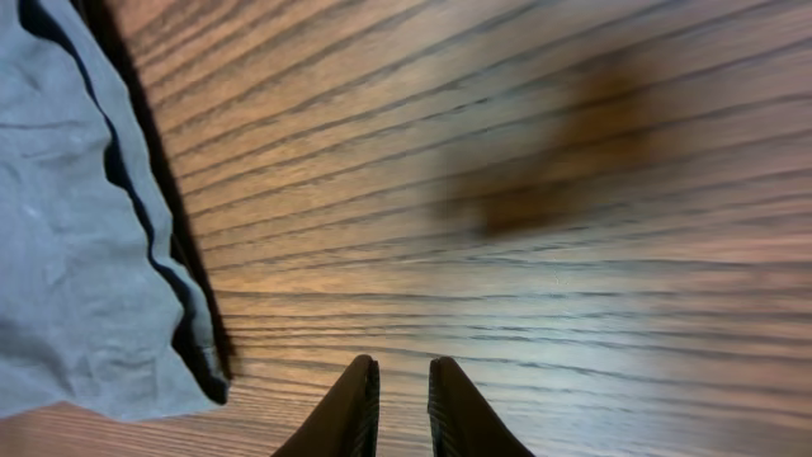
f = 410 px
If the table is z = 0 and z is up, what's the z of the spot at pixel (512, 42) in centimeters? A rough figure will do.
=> 0 cm
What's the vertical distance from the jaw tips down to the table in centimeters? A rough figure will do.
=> 4 cm
